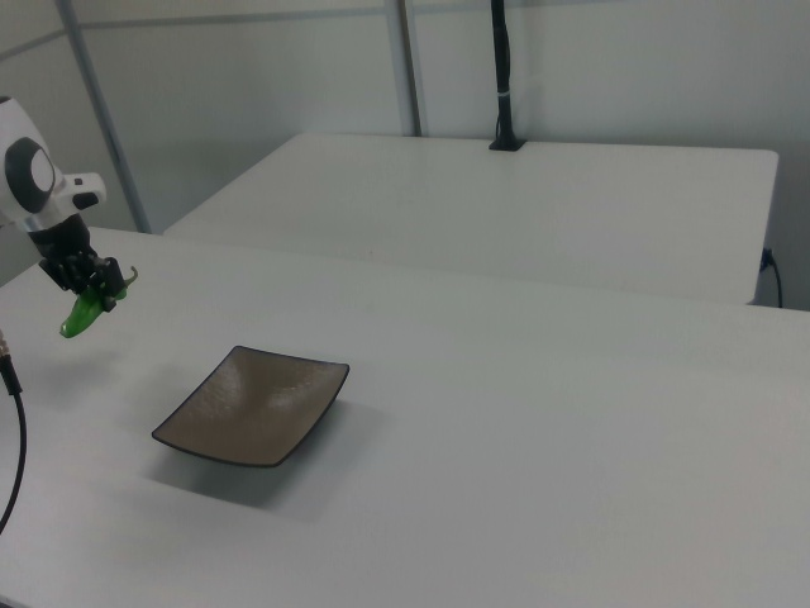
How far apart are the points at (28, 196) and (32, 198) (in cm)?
0.6
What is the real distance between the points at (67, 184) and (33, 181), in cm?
12.9
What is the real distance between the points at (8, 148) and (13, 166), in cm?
2.9
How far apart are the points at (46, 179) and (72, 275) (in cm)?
22.2
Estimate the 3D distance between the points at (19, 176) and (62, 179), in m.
0.138
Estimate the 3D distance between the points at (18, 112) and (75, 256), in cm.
22.6
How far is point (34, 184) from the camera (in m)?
0.968
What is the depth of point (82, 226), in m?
1.134
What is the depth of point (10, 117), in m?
0.994
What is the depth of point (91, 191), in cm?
109.3
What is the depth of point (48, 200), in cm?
106.5
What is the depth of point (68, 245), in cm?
111.5
